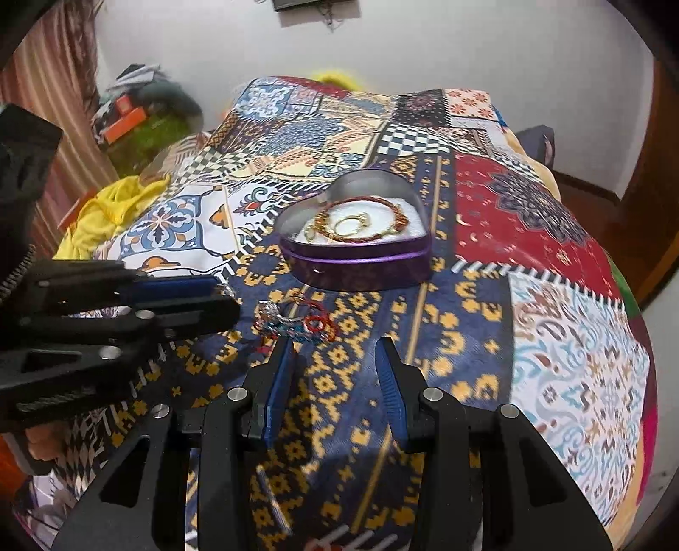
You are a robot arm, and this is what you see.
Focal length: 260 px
would the heart-shaped jewelry box be more than 4 cm across
True or false?
True.
What's the range from the camera to the patchwork-print bedspread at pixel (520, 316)? Tell me briefly.
Around 11.1 cm.
Which of the heart-shaped jewelry box and the yellow garment at pixel (121, 201) is the camera farther from? Tell me briefly.
I think the yellow garment.
